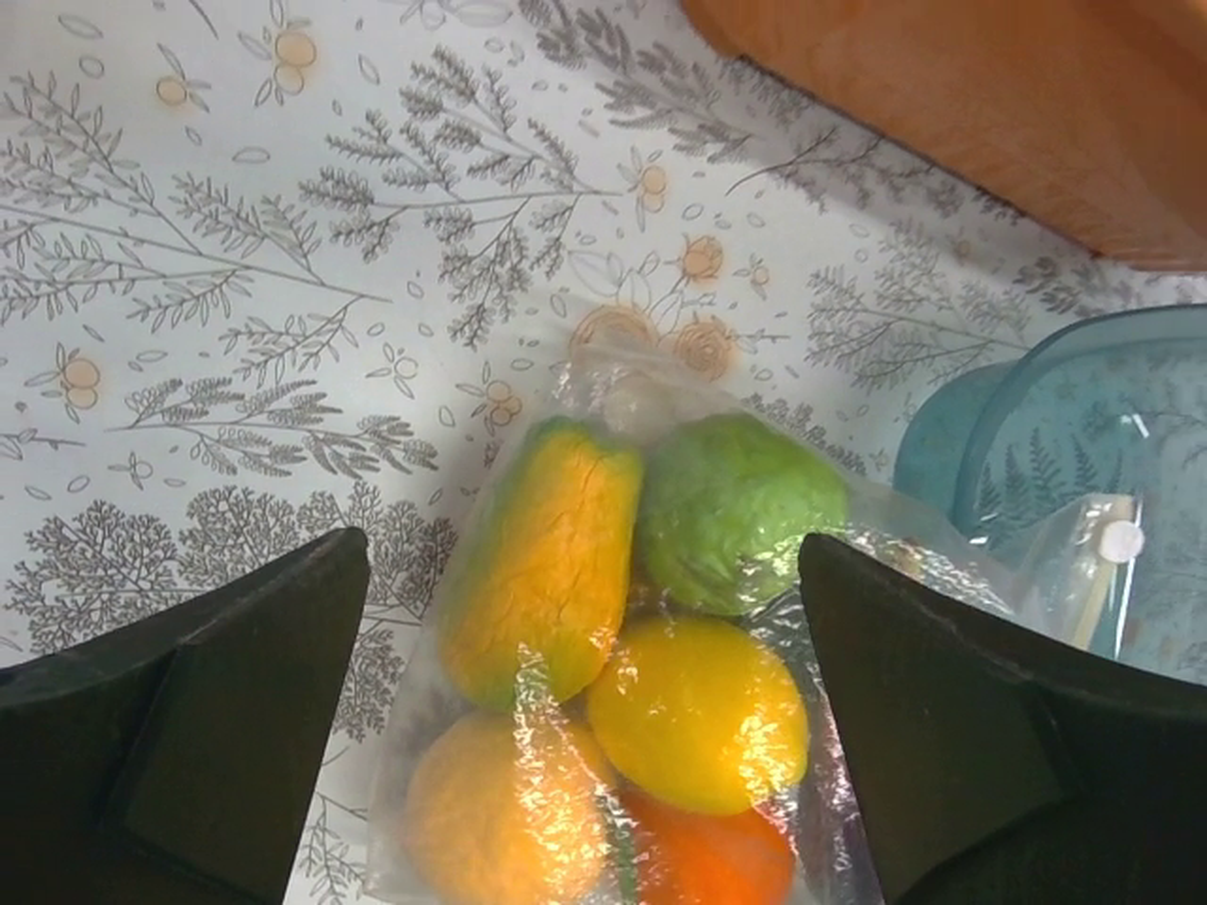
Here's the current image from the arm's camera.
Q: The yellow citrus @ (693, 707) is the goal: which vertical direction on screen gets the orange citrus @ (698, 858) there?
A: up
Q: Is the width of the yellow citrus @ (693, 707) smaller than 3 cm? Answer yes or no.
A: no
